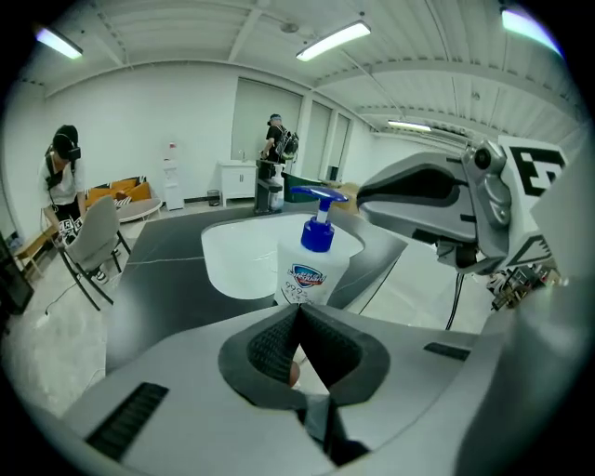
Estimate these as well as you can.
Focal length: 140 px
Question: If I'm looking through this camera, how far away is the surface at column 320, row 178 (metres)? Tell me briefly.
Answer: About 4.50 m.

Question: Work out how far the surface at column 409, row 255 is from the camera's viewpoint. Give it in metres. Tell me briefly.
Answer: About 1.24 m from the camera.

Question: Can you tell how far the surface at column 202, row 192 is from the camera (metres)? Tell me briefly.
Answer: Approximately 2.68 m.

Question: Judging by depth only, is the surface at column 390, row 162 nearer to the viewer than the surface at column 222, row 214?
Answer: no

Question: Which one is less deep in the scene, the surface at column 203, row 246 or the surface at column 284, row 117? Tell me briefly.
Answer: It's the surface at column 203, row 246.

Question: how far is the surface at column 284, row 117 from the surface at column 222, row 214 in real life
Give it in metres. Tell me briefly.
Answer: That's roughly 3.78 m.

